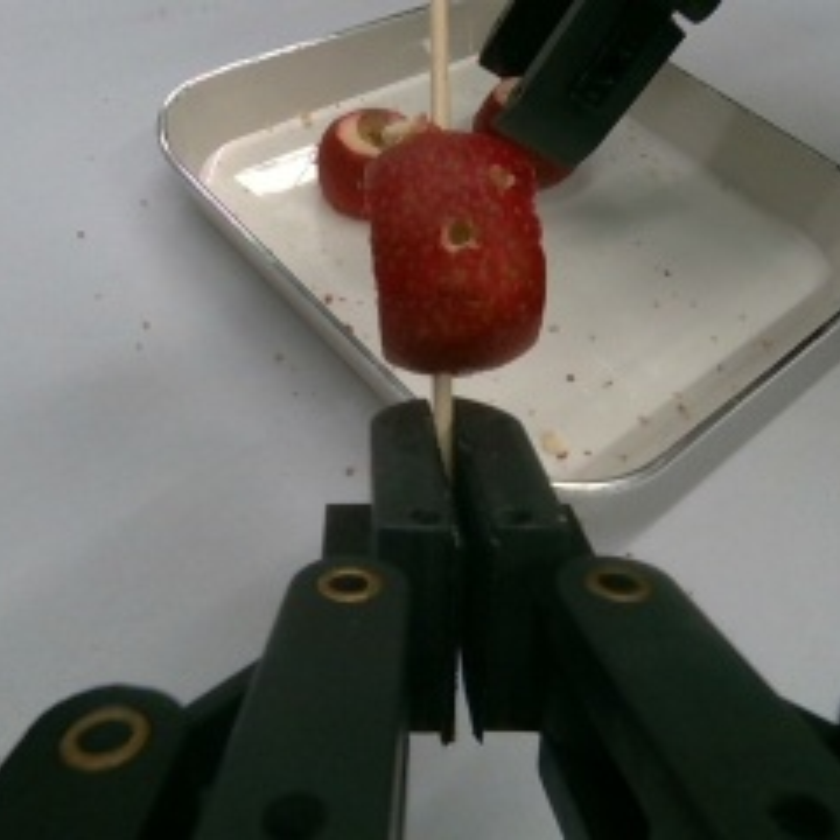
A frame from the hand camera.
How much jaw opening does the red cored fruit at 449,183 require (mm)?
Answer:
~17 mm.
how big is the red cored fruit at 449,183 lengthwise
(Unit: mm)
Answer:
~26 mm.
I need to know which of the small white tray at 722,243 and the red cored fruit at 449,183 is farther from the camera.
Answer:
The small white tray.
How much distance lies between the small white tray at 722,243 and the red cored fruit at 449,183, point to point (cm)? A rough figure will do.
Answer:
~16 cm.
